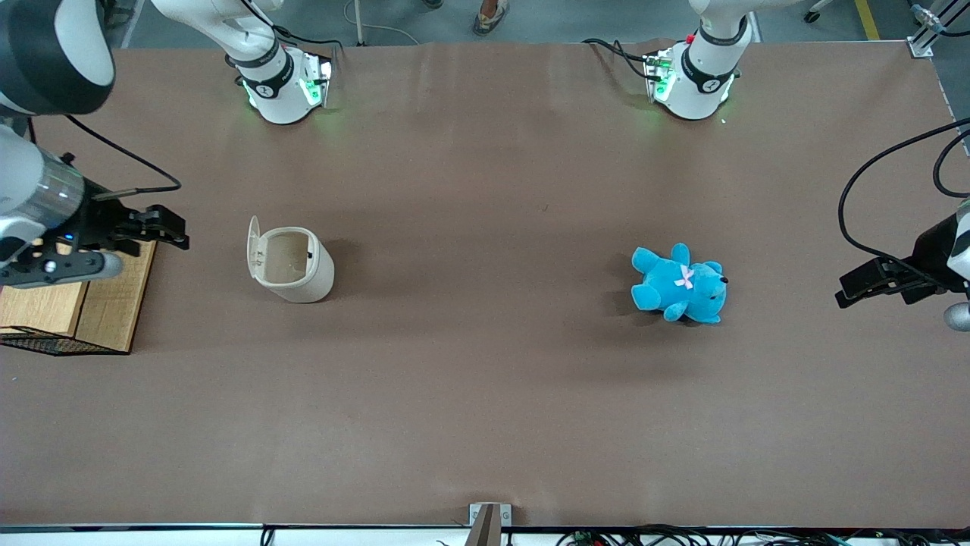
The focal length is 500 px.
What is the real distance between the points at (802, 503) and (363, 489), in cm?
84.8
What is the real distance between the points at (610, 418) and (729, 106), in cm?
85.3
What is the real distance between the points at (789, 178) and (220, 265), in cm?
136.9
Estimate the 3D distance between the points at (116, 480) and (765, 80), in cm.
176.7
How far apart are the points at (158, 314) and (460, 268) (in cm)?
68.5
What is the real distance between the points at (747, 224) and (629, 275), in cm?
32.1
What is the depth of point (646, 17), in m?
2.466
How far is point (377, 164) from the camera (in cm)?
124.8
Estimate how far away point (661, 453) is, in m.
0.996
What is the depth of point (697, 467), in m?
0.985
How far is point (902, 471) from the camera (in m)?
0.968
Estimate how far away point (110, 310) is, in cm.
110.7
